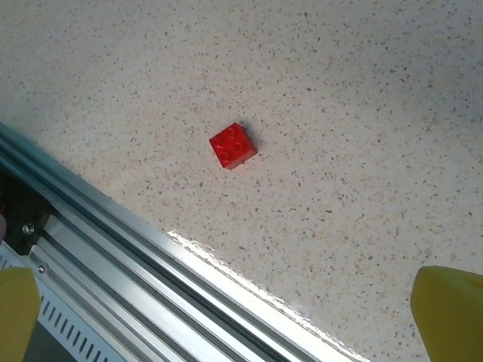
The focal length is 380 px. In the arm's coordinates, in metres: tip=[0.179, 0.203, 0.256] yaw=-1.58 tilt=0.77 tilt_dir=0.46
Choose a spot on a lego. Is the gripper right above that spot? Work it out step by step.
Lego: pixel (232, 146)
Spot straight below the gripper: (342, 242)
Error right in the picture ≈ -0.088 m
Error up in the picture ≈ 0.086 m
Picture right, in the arm's axes = (cos(yaw), sin(yaw)) = (cos(-1.58), sin(-1.58)) = (-0.009, -1.000)
Picture up, in the arm's axes = (-sin(yaw), cos(yaw)) = (1.000, -0.009)
Move = error right · picture right + error up · picture up = -0.088 · (-0.009, -1.000) + 0.086 · (1.000, -0.009) = (0.087, 0.087) m
Target = tip + move = (0.179, 0.203) + (0.087, 0.087) = (0.266, 0.290) m
Distance to move = √(0.087² + 0.087²) = 0.123 m
Lined up (within 0.02 m)? 0.123 ≥ 0.02, so no
